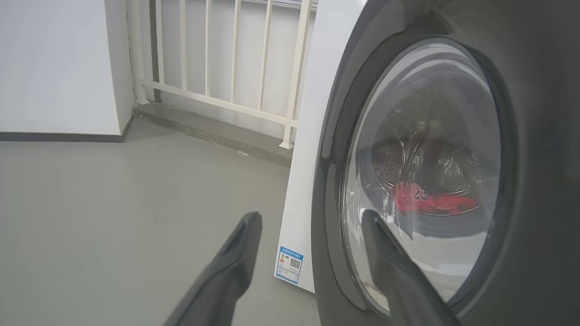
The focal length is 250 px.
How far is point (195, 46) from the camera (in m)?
1.406
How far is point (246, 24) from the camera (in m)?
1.289
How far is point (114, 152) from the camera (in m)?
1.336
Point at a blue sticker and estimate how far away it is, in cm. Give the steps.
Pixel: (290, 265)
Edge pixels: (276, 263), (301, 268)
Span in the image = √((301 - 276)² + (268 - 263)²) = 25 px
Physical span ≈ 7.3 cm
Distance from the camera = focal length × physical span / span in the image = 250 × 7.3 / 25 = 73.0 cm
